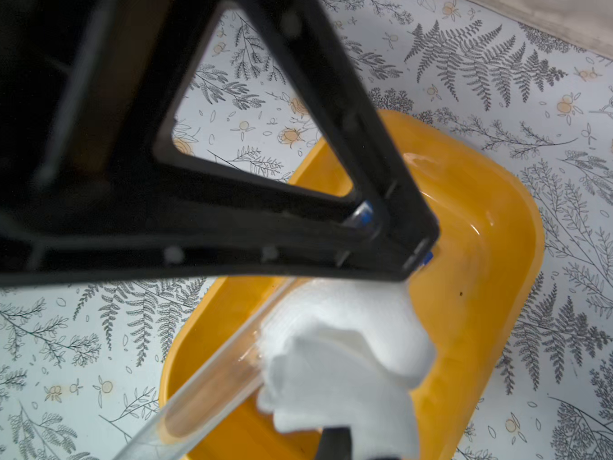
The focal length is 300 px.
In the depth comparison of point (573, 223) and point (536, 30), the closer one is point (573, 223).
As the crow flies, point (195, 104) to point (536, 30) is 359 mm.
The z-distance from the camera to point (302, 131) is 297 mm.
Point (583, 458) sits 185 mm from the camera.
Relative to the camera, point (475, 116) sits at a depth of 267 mm.
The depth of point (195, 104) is 329 mm.
